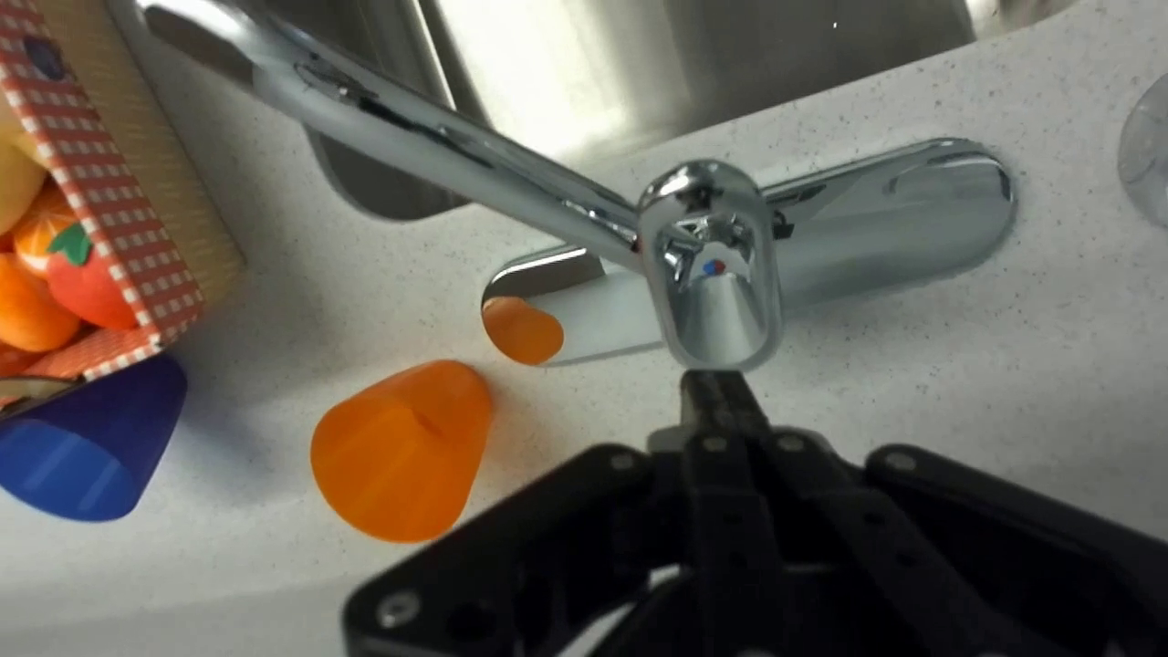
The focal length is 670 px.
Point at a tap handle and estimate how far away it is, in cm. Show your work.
Position in the image: (703, 213)
Edges: (645, 273), (775, 259)
Apparent size = sqrt((775 - 645)**2 + (273 - 259)**2) = 131 px
Actual size ~ 4.3 cm
Distance from the camera = focal length * actual size / apparent size = 670 * 4.3 / 131 = 22.0 cm
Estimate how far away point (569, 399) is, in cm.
37.5
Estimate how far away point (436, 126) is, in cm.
22.5
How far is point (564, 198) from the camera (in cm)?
25.0
